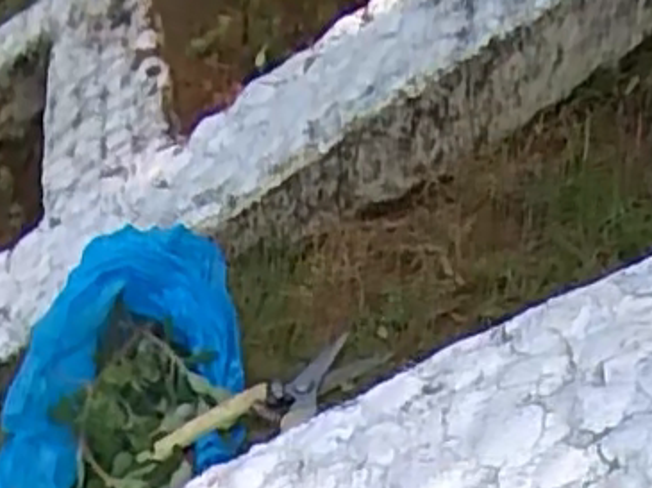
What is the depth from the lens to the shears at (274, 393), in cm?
73.0
